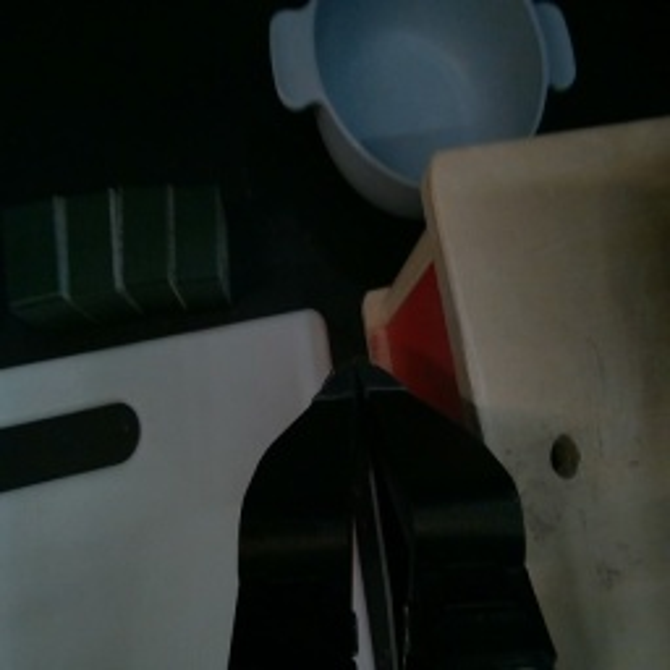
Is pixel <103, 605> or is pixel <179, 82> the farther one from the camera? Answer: Pixel <179, 82> is deeper.
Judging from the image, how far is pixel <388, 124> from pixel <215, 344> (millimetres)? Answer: ~129 mm
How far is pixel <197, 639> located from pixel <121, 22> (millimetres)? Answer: 242 mm or so.
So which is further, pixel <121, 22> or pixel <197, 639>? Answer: My answer is pixel <121, 22>.
